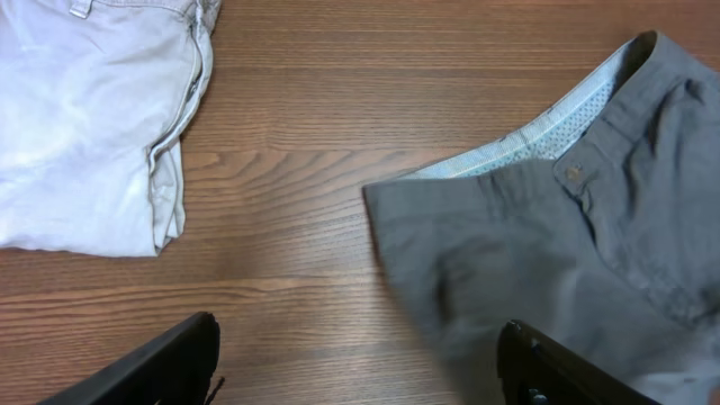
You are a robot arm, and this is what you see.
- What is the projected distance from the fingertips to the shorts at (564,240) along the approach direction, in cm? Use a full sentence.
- Looking down the gripper's axis, the fingertips are behind the shorts at (564,240) by 26.2 cm.
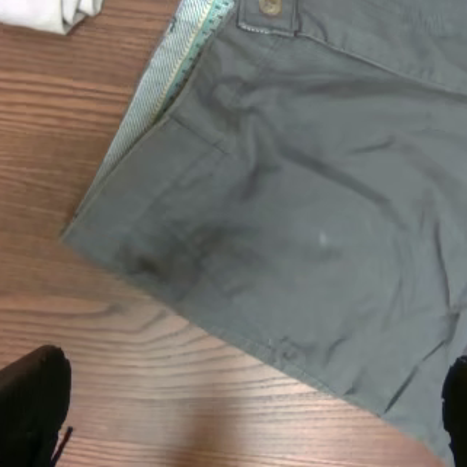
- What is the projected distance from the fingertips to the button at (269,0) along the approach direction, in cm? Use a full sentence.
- Looking down the gripper's axis, the fingertips are behind the button at (269,0) by 28.0 cm.
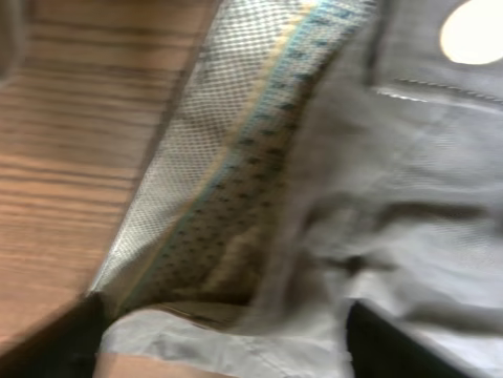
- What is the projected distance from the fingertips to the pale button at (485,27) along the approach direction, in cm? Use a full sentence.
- Looking down the gripper's axis, the fingertips are behind the pale button at (485,27) by 2.0 cm.
